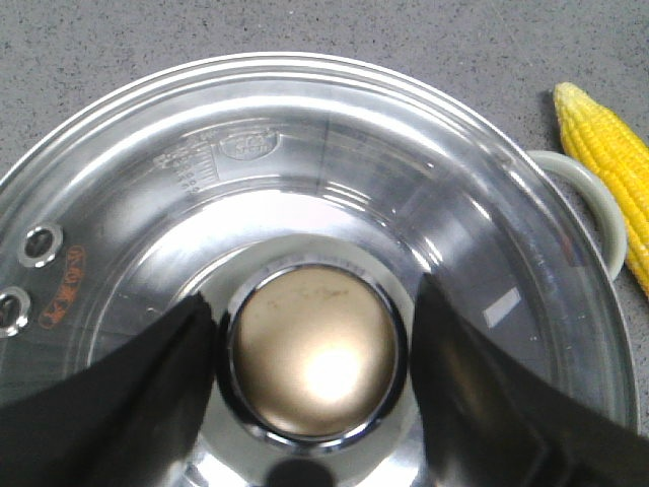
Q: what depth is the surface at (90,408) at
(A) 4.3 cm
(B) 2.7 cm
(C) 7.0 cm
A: C
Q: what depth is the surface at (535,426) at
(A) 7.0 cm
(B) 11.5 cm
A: A
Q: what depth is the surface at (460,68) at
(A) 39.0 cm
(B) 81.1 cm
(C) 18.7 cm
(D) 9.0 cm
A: A
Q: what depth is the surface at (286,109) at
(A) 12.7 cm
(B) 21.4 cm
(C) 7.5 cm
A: B
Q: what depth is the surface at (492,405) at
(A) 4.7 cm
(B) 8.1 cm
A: B
